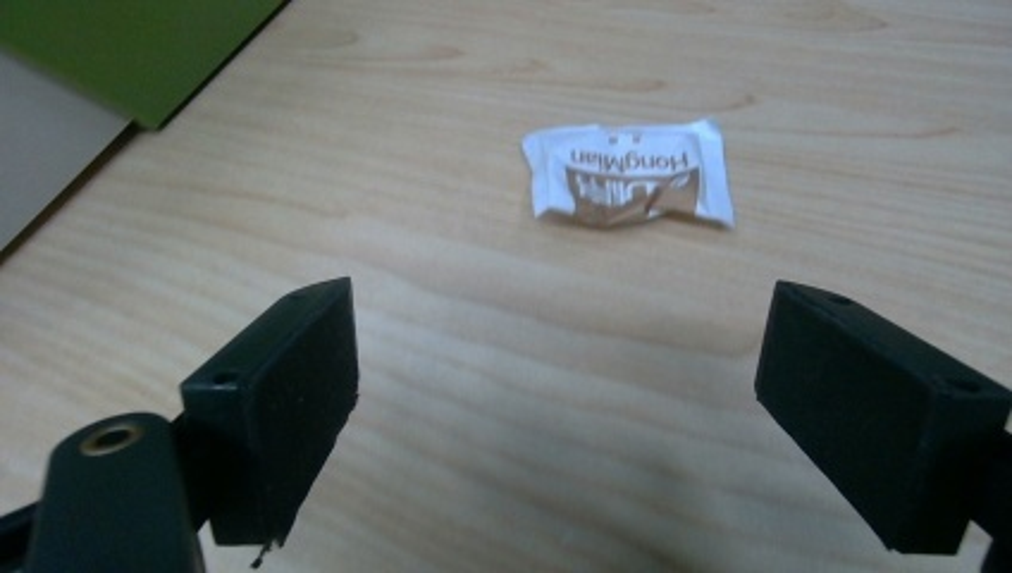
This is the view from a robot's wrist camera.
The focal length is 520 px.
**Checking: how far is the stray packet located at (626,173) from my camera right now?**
6.5 in

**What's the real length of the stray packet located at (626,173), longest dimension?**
2.4 in

